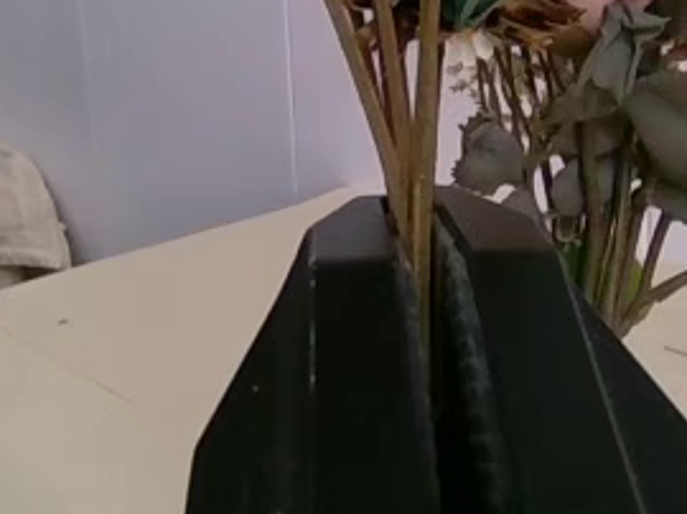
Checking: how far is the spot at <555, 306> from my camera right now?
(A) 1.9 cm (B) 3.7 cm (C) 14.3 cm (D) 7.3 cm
D
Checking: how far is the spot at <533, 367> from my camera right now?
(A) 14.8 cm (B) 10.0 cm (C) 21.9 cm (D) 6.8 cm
D
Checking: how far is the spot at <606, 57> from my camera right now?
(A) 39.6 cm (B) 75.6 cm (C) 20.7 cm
C
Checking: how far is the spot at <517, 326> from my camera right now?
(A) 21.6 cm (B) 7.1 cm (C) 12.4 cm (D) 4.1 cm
B
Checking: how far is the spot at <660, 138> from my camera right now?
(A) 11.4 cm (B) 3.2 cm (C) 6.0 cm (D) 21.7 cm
D
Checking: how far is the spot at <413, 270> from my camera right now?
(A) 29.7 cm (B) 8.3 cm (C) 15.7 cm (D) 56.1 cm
B
